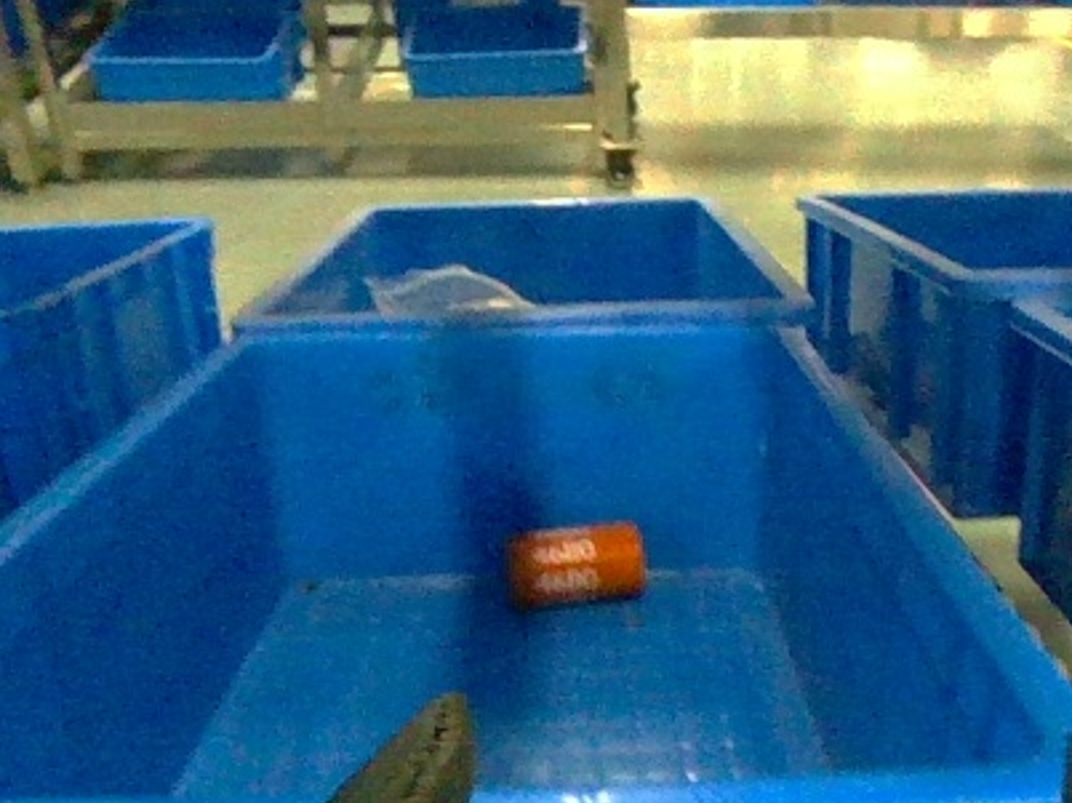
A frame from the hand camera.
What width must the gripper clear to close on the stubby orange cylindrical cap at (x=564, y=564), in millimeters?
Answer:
~44 millimeters
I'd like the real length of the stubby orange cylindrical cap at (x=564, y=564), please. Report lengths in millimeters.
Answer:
~78 millimeters
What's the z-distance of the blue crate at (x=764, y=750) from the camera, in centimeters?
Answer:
~51.9 centimeters
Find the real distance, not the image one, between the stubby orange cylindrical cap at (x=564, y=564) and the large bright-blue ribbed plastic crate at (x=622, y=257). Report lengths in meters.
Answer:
~0.520 meters
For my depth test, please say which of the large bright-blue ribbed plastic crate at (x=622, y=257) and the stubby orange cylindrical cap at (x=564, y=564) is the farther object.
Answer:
The large bright-blue ribbed plastic crate
